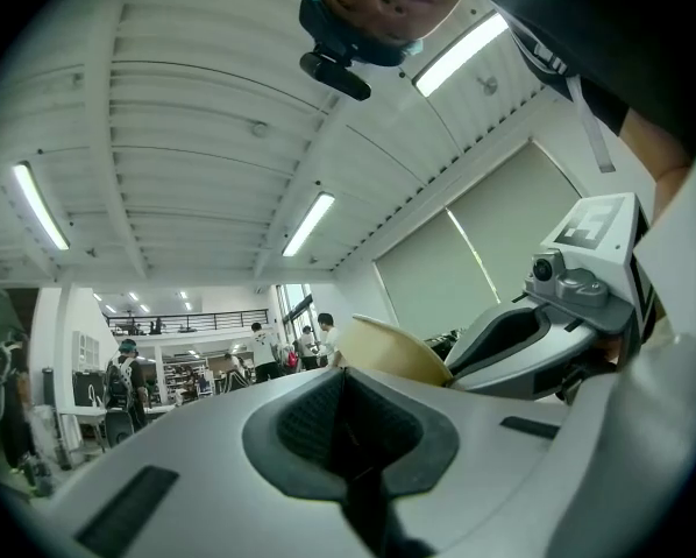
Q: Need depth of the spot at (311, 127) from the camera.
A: Roughly 1.625 m from the viewpoint.
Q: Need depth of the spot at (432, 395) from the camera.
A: Roughly 0.068 m from the viewpoint.
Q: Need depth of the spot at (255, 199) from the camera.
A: Roughly 2.238 m from the viewpoint.
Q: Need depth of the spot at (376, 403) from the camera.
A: Roughly 0.078 m from the viewpoint.
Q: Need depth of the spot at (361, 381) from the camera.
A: Roughly 0.091 m from the viewpoint.
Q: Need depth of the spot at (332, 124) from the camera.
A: Roughly 1.534 m from the viewpoint.
